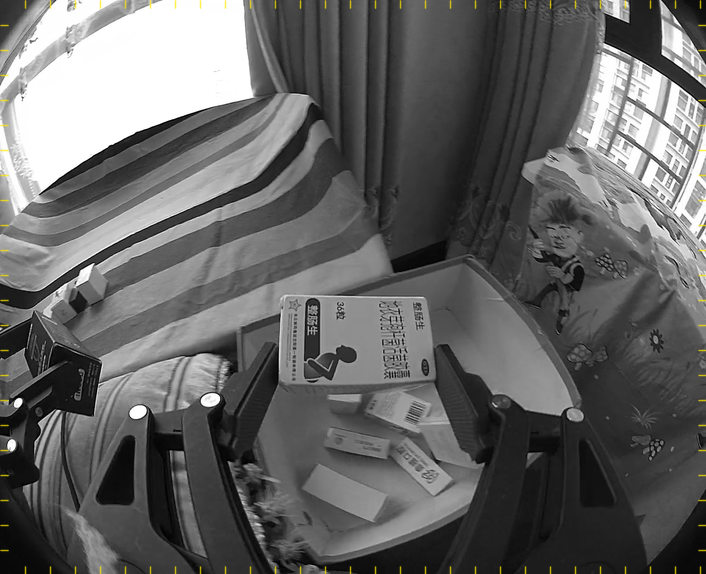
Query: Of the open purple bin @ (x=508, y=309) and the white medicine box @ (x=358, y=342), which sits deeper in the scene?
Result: open purple bin
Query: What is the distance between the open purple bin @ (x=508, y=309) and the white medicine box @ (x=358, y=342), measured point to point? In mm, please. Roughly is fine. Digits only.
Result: 260
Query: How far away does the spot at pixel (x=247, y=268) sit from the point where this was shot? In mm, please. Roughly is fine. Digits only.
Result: 323
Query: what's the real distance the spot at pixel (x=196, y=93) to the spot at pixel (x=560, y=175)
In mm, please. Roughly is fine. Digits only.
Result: 839
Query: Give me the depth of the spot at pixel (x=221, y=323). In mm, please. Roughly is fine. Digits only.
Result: 268
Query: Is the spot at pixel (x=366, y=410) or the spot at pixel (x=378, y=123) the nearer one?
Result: spot at pixel (x=366, y=410)
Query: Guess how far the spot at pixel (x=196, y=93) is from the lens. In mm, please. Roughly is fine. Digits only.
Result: 493
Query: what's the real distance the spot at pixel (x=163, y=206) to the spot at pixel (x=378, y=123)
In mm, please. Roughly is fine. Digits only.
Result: 527
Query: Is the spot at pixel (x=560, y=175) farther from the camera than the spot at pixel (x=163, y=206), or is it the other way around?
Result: spot at pixel (x=163, y=206)
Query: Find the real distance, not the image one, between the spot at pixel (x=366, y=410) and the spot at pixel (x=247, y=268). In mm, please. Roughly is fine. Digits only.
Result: 221
